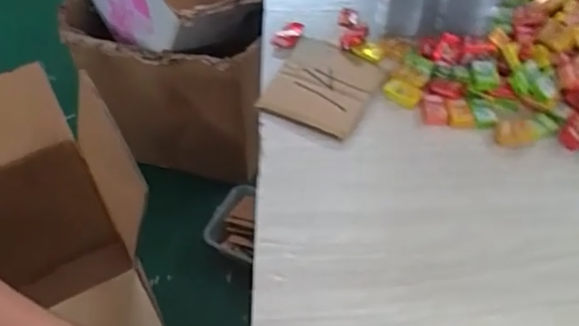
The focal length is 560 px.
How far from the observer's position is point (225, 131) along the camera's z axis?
1.155m

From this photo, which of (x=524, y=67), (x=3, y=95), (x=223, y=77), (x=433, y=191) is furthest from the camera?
(x=223, y=77)

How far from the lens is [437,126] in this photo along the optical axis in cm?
43.8

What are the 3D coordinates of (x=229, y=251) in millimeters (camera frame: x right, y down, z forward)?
(-116, 171, 1082)

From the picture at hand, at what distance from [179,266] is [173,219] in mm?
104

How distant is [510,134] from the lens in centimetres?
42.4

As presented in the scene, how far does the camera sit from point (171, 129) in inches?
46.48

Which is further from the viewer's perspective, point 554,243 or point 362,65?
point 362,65

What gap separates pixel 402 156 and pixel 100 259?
0.735 m

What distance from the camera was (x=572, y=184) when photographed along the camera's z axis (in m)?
0.401

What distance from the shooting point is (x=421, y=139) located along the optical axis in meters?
0.431

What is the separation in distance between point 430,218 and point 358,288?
0.074 metres

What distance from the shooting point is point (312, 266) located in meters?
0.360

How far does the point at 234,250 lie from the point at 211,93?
30.8cm

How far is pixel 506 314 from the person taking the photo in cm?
33.8

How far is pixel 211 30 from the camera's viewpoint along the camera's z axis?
3.476ft

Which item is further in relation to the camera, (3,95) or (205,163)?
(205,163)

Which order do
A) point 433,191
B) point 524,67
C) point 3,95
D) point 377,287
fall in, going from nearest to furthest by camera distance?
point 377,287
point 433,191
point 524,67
point 3,95

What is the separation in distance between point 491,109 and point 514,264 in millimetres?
138

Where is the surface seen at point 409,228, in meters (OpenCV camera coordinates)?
(0.080, 0.044, 0.379)

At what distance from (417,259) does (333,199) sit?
7.0cm

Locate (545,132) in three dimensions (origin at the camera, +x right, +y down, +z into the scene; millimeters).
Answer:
(192, -23, 427)

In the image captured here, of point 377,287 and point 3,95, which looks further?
point 3,95
